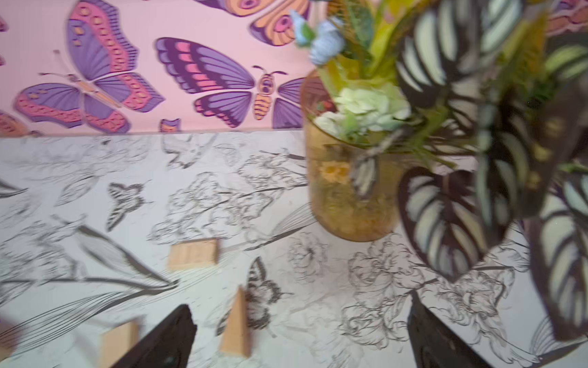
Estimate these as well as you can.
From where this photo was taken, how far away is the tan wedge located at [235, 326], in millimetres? 236 millimetres.
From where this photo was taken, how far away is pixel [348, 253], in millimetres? 309 millimetres.
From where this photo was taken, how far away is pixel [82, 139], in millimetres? 481 millimetres.
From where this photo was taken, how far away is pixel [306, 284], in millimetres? 287 millimetres.
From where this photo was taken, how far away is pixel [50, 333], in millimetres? 267 millimetres.
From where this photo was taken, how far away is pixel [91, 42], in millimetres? 393 millimetres.
